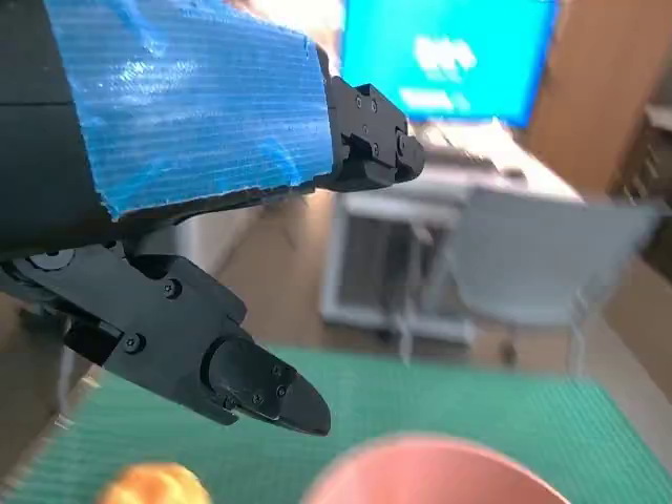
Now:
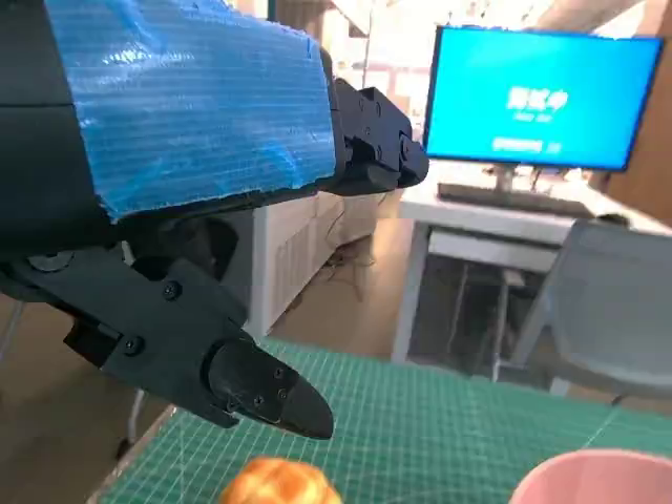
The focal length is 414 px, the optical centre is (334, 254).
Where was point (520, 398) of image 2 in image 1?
[389, 370]
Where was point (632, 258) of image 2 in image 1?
[520, 217]
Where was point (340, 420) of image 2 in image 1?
hidden
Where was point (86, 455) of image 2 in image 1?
[19, 426]
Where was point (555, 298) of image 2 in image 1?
[457, 253]
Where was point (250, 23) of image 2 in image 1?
on the gripper
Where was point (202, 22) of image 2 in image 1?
on the gripper
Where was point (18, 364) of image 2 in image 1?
out of view
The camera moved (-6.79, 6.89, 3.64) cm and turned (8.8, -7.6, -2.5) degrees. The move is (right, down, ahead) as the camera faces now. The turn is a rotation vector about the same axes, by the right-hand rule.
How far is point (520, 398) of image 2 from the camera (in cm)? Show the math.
Match in image 1: (389, 370)
Lens distortion: small
With the camera's turn undone = (389, 370) rotated by (-8.8, 7.6, 2.5) degrees = (444, 450)
Disparity in x = 444 - 520 = -76 px
Pixels from centre = 444 - 334 = 110 px
Depth = (focal length * move right - pixels from centre * move ahead) / disparity = (414 * (-6.79) - 110 * 3.64) / (-76) = (-2811.06 - 400.4) / (-76) = -3211.46 / (-76) = 42.3 cm
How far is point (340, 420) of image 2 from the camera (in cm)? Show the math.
Match in image 1: hidden, so can't triangulate
Estimated depth: about 35.5 cm
